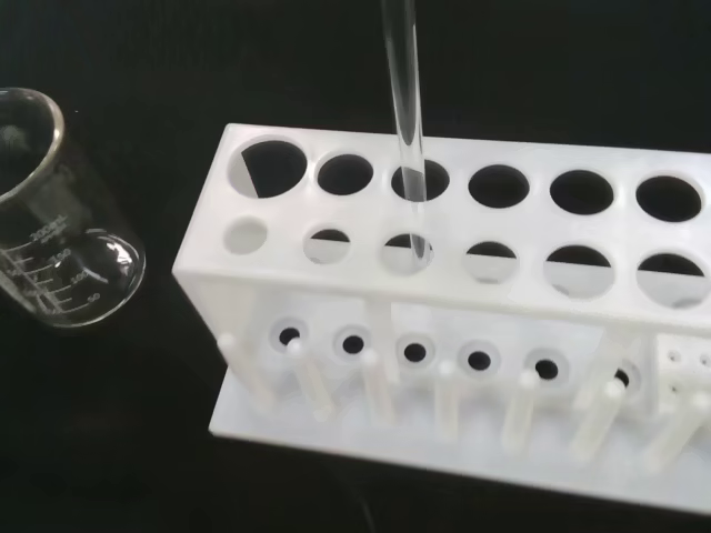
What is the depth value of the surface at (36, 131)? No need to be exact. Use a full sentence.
The surface at (36, 131) sits 30 cm from the camera.
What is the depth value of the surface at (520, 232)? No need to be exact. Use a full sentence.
The surface at (520, 232) sits 23 cm from the camera.
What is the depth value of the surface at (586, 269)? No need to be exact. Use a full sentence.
The surface at (586, 269) sits 32 cm from the camera.
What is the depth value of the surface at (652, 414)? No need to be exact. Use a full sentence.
The surface at (652, 414) sits 27 cm from the camera.
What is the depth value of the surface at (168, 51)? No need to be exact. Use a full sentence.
The surface at (168, 51) sits 44 cm from the camera.
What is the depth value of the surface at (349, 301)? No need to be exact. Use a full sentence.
The surface at (349, 301) sits 32 cm from the camera.
